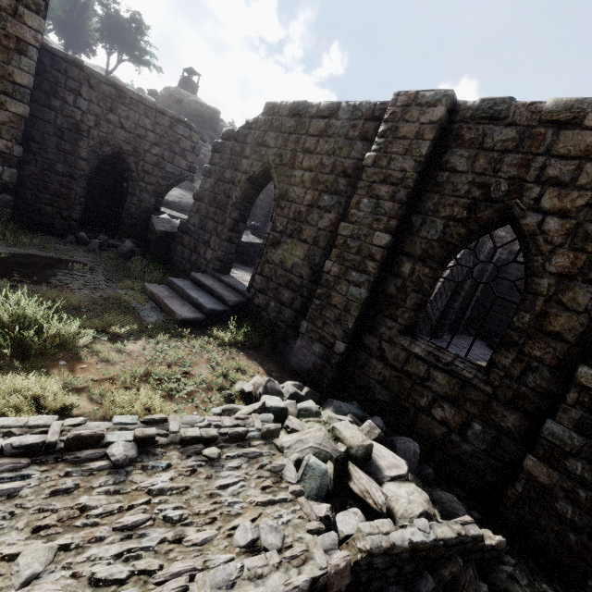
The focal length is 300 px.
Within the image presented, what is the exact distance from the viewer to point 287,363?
812 centimetres

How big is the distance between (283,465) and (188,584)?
1.62 m

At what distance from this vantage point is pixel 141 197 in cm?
1320

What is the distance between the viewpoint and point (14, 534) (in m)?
2.20

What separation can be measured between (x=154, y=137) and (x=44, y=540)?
1414 cm

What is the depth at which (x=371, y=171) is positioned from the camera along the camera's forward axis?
22.3 ft

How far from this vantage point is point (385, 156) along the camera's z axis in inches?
260

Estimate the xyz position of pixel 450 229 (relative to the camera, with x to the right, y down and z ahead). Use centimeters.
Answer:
(314, -135, 603)

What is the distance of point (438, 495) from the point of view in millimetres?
4887

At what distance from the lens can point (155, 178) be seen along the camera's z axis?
43.5 feet

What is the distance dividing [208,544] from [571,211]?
22.4 feet

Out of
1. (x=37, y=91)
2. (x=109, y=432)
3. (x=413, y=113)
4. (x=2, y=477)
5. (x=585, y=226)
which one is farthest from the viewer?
(x=37, y=91)

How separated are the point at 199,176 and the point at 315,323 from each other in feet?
84.1

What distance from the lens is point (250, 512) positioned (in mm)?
2994

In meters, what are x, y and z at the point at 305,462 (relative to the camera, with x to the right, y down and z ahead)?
(0.13, 2.21, 3.95)

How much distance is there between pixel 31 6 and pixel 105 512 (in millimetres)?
13359

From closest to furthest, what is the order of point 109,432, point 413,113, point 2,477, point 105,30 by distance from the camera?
1. point 2,477
2. point 109,432
3. point 413,113
4. point 105,30

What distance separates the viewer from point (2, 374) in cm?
427

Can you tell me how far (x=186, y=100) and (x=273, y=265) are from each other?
3011 centimetres

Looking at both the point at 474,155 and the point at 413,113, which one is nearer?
the point at 474,155

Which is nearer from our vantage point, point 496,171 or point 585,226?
point 585,226

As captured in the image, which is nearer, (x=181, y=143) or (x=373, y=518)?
(x=373, y=518)

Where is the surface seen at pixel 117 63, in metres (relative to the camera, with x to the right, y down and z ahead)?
(-30.45, -39.79, 50.62)
